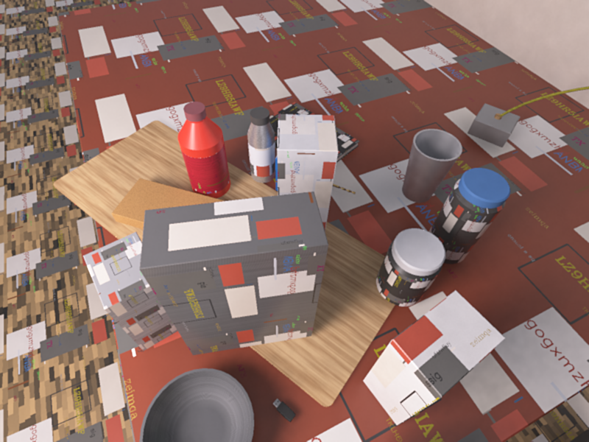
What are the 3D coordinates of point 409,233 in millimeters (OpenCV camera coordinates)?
(148, 17, 469)

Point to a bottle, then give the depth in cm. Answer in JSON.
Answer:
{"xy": [204, 152], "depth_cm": 54.4}

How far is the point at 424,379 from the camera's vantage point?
12.61 inches

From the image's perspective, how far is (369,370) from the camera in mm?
467

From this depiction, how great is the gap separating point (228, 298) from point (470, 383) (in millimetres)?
331

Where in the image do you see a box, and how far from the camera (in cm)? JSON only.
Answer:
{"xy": [431, 357], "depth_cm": 32.9}

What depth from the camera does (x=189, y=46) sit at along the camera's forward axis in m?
0.94

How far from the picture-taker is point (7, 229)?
1.53 m

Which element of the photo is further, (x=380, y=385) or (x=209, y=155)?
(x=209, y=155)

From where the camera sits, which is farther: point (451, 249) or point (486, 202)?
point (451, 249)

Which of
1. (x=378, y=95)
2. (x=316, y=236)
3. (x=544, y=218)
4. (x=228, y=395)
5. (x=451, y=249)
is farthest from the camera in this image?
(x=378, y=95)

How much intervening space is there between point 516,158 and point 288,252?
0.62m

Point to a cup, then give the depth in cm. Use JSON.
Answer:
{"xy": [426, 167], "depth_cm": 56.6}

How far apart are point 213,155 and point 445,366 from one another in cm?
41.6

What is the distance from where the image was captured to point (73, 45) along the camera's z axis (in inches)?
36.44

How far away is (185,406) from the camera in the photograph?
431 mm

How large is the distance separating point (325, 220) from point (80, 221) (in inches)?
55.45

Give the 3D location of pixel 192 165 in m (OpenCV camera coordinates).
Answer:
(-0.158, -0.086, 0.567)

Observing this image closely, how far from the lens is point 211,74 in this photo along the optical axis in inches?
34.05

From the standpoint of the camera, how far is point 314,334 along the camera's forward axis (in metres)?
0.49
